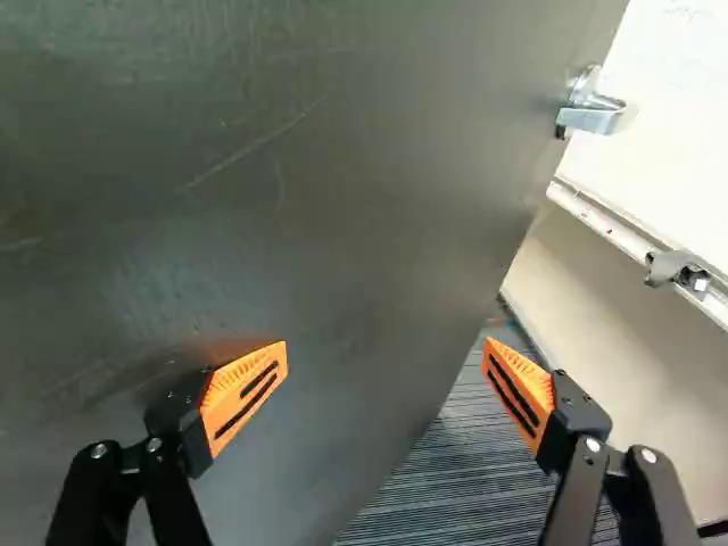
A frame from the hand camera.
Q1. Looking at this photo, is point (432,481) or point (552,279) farther from where the picture was taken?
A1. Point (552,279)

Q2. If I'm looking through this camera, how far away is point (545,394)? A rough figure will do.
A2. About 0.13 metres

Q3. Tell me how far into the scene point (122,479) sits, measured from the camera. A rough figure will do.
A3. About 0.10 metres

Q4. What's the camera's distance to point (672,494)? A rough figure will do.
A4. About 0.08 metres

